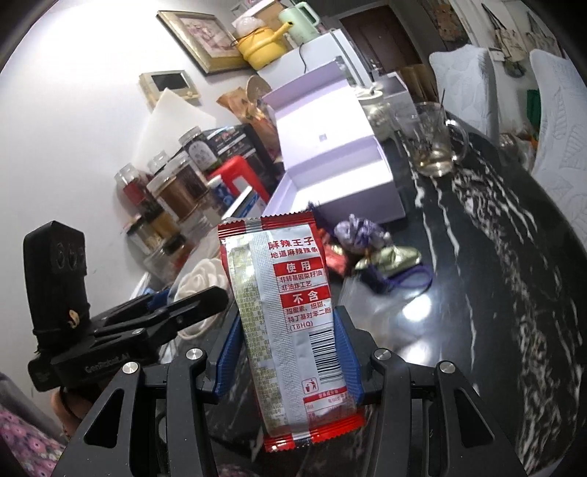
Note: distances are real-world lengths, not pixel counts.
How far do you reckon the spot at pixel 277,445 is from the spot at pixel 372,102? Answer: About 609 mm.
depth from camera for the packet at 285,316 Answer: About 108 mm.
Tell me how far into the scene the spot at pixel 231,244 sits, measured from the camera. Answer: About 125 mm.
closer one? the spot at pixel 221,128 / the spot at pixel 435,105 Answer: The spot at pixel 435,105.
